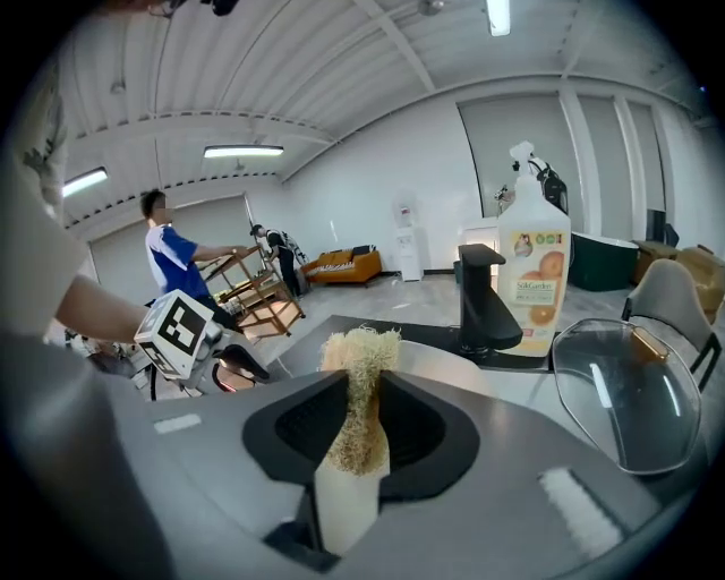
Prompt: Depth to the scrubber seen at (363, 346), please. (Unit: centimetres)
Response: 11.0cm or so.

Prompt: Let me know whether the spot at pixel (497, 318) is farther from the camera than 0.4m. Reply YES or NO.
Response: NO

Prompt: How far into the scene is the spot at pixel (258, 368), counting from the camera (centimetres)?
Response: Close to 24.4cm.

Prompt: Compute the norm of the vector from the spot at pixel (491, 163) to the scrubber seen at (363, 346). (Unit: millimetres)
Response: It comes to 2828mm.

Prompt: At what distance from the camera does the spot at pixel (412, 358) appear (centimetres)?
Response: Depth: 28.4cm.

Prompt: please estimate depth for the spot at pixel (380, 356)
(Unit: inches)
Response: Somewhere near 4.2in.

